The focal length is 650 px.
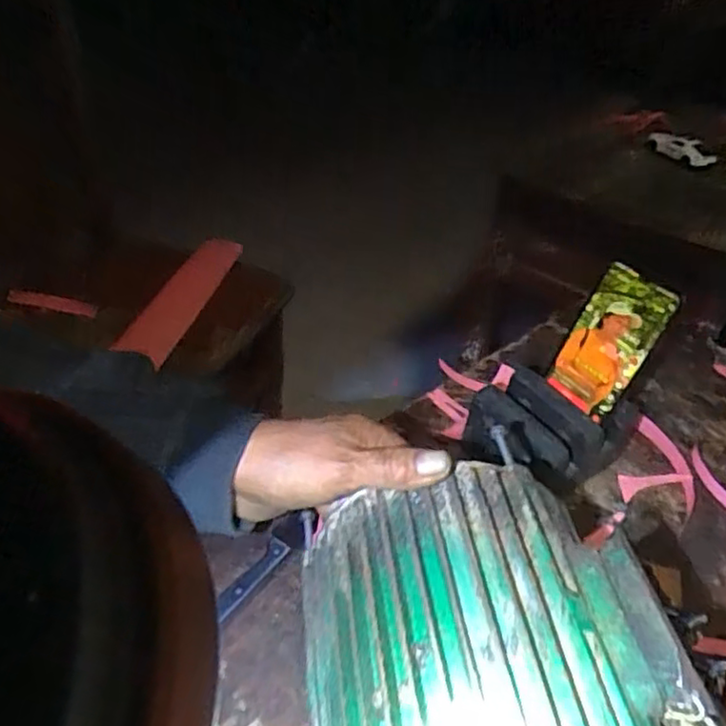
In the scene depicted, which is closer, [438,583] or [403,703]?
[403,703]

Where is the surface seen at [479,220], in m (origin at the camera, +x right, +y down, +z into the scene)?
(0.176, -0.215, 0.974)

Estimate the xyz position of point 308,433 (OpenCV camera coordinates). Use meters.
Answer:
(-0.032, 0.042, 0.382)

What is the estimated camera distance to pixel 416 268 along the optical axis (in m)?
1.110

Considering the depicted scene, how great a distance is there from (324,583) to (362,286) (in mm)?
861

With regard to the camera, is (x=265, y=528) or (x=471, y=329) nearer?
(x=265, y=528)

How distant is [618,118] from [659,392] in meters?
0.601

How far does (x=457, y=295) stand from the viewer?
3.629 feet

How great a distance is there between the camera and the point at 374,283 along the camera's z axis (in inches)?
46.73

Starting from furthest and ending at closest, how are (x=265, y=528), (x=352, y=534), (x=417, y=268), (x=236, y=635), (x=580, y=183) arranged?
(x=417, y=268), (x=580, y=183), (x=265, y=528), (x=236, y=635), (x=352, y=534)

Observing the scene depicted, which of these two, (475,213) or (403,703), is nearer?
(403,703)

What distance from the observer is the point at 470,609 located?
334mm

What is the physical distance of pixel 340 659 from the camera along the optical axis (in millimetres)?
346

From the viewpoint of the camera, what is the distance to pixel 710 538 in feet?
1.904

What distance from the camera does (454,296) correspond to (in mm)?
1113

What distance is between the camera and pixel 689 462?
0.636 metres

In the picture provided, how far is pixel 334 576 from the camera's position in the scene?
1.258 ft

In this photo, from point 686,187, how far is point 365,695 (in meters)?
0.771

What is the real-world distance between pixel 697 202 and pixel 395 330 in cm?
57.5

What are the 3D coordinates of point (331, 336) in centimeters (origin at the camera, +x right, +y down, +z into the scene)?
(-6.5, -5.3, 131.5)

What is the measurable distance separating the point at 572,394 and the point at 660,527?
0.473 ft

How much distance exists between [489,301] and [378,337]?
0.886 feet

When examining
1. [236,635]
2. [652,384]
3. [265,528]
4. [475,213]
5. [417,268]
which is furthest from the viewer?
[417,268]
